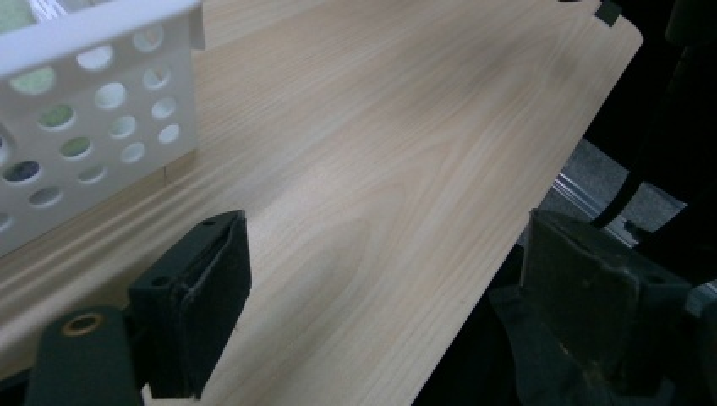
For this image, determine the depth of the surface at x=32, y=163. The surface at x=32, y=163 lies at roughly 11.0 centimetres from the camera.
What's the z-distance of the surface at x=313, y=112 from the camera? The depth at the surface at x=313, y=112 is 19.9 centimetres.
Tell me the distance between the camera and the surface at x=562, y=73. The surface at x=562, y=73 appears at a camera distance of 28.9 centimetres.
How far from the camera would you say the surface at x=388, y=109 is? In this image, the depth of the surface at x=388, y=109 is roughly 21.6 centimetres.
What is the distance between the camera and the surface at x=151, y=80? The surface at x=151, y=80 lies at roughly 11.9 centimetres from the camera.
